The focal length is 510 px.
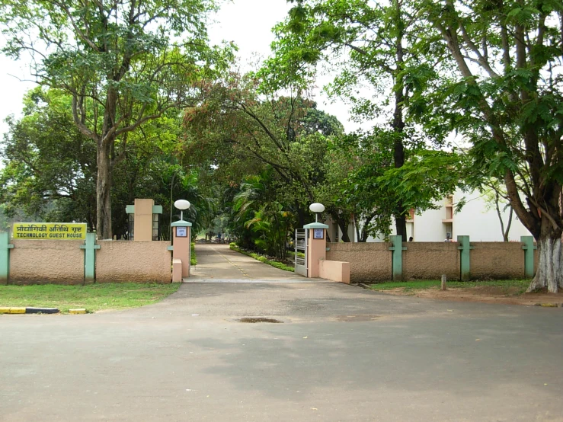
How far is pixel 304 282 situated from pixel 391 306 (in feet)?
18.4

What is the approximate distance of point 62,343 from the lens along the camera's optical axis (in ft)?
24.7

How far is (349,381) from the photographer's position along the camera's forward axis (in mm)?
5699

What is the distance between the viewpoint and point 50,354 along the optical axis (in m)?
6.77

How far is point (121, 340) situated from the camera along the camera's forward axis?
7844 mm

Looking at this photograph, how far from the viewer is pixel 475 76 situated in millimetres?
12031

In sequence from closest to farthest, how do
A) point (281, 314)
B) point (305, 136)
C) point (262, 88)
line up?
point (281, 314) → point (262, 88) → point (305, 136)

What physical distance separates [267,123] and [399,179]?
370 inches

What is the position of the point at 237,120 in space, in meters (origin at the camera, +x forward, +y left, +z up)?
(23.00, 1.98, 4.05)

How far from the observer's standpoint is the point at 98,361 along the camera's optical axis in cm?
643

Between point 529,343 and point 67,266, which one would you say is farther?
point 67,266

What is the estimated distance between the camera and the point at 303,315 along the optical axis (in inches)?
435

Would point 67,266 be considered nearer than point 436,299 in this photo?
No

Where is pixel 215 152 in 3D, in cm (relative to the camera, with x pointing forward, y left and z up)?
(2339, 303, 266)

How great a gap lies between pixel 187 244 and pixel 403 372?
12.4 metres

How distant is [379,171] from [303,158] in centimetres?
491

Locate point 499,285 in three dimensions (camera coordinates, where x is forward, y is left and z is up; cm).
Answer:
(1712, -728, -248)

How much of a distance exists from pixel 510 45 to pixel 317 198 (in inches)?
408

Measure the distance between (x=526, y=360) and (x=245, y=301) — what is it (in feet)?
24.8

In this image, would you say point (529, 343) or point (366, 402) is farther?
point (529, 343)

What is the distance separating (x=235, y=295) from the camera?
46.0ft

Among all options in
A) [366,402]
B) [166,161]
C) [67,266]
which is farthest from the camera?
[166,161]

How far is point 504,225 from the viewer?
39.7 metres
